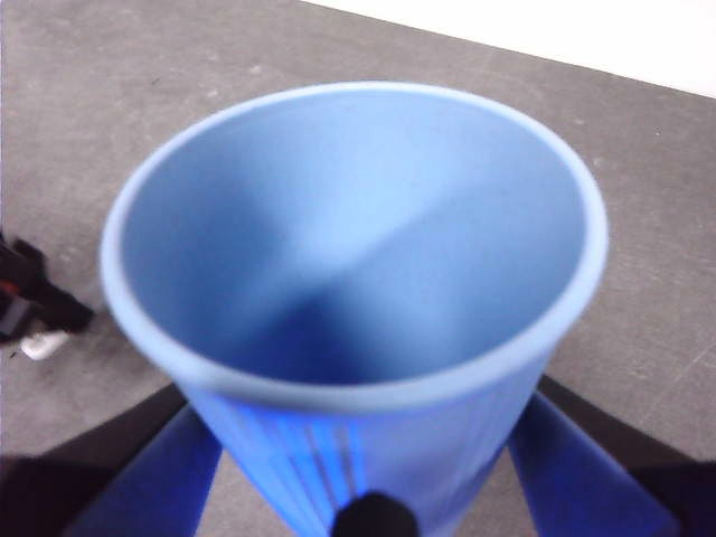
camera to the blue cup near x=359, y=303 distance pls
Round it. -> Roughly 14 cm
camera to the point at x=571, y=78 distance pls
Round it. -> Roughly 65 cm
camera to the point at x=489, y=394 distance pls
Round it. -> Roughly 6 cm
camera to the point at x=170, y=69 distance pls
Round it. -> Roughly 63 cm
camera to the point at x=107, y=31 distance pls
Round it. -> Roughly 68 cm
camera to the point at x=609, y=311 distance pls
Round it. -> Roughly 42 cm
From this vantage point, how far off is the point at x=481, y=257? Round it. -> Roughly 11 cm
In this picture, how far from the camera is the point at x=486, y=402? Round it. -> Roughly 6 cm
